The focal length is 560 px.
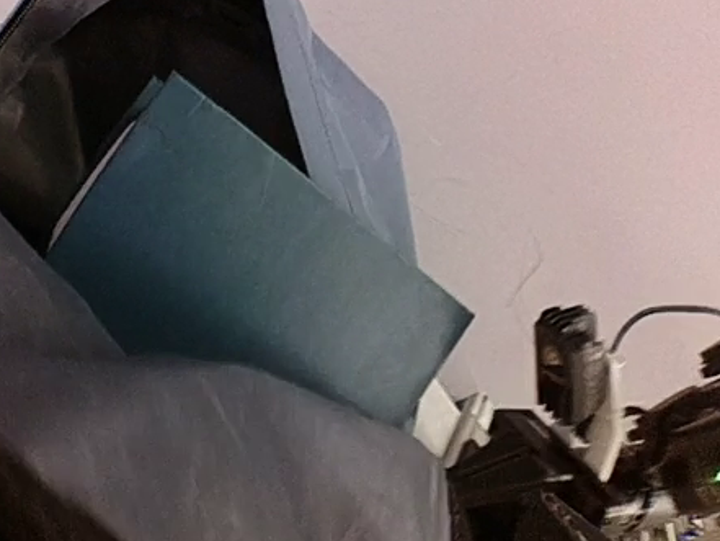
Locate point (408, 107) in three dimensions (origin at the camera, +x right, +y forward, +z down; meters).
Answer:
(0.068, 0.714, -0.215)

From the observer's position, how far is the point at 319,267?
0.674ft

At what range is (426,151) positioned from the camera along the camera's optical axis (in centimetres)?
72.6

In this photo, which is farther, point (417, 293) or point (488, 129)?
point (488, 129)

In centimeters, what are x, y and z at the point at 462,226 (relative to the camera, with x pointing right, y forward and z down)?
(13.9, 74.3, -5.9)

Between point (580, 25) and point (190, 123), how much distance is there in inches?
23.25

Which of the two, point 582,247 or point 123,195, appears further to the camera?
point 582,247

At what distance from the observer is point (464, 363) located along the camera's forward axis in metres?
0.809

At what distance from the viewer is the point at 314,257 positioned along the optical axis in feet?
0.668

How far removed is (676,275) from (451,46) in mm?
414

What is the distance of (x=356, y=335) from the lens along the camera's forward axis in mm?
220

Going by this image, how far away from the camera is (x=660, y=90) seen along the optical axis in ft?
1.920

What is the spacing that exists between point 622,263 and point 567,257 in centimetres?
7.6

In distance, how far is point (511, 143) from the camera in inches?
26.77

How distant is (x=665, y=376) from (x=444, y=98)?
48.7 centimetres

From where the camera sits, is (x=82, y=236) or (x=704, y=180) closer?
(x=82, y=236)

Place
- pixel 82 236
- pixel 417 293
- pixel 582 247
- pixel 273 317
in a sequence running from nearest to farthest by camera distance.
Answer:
pixel 82 236, pixel 273 317, pixel 417 293, pixel 582 247

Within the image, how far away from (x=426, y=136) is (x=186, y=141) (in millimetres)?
583

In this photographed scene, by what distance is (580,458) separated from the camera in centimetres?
26.8

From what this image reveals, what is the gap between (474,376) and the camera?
0.811 metres

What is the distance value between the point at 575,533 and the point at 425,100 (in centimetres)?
67.6

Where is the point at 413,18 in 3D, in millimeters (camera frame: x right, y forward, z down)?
(76, 670, -323)

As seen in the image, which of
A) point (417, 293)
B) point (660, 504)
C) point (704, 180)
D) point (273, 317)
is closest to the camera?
point (273, 317)
